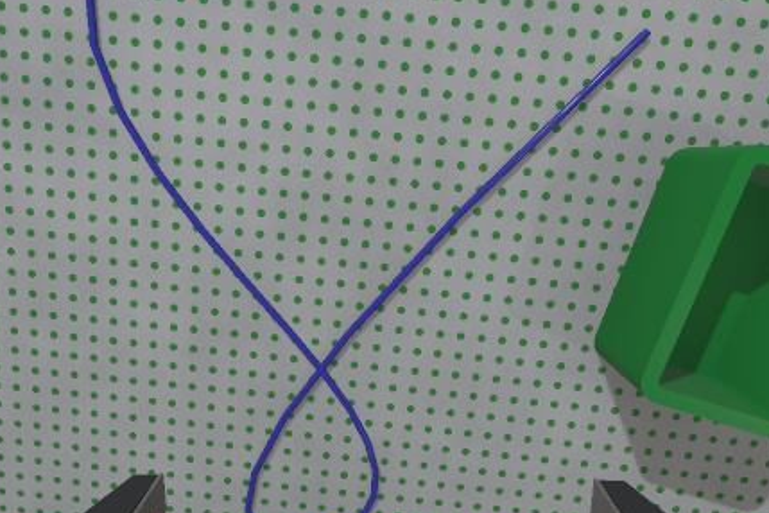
| closest to fingertips between pixel (552, 295) and the bin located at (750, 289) | pixel (552, 295) |
| L/R of pixel (450, 11) w.r.t. gripper | right |
| distance, fingertips to pixel (531, 36) | 9.4 inches |
| pixel (450, 11) along-axis offset from fingertips | 7.6 inches |
